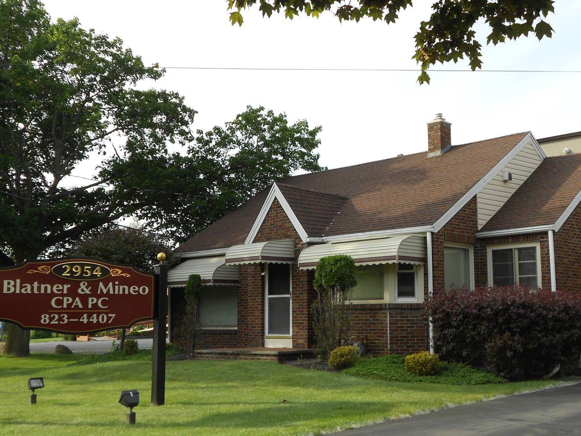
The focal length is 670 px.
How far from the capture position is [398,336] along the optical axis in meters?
16.3

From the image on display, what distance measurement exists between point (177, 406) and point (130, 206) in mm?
16775

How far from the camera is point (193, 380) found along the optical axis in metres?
14.5

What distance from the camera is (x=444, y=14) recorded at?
8542 mm

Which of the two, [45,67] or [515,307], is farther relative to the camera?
[45,67]

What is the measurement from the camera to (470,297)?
1462cm

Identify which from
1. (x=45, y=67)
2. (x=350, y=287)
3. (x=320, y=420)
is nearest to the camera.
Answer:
(x=320, y=420)

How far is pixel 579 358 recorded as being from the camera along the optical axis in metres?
14.5

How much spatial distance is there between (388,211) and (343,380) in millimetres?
6160

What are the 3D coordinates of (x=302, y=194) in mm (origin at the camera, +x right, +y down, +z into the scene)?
(350, -694, 19766)

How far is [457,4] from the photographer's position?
338 inches

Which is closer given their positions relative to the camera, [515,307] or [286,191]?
[515,307]

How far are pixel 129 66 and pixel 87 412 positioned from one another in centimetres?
1932

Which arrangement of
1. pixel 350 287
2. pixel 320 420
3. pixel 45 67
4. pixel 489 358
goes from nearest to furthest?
pixel 320 420
pixel 489 358
pixel 350 287
pixel 45 67

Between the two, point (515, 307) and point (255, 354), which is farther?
point (255, 354)

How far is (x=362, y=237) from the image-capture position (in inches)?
699

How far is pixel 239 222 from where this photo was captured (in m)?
24.4

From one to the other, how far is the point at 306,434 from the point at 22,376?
12.3 m

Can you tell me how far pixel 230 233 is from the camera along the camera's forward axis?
23.5 metres

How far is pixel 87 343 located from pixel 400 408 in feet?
118

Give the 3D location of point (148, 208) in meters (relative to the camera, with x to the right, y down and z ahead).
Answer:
(-5.88, -0.39, 27.93)

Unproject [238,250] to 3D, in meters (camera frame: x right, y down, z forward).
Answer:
(-1.48, 0.93, 19.01)

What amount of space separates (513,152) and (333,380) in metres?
9.68
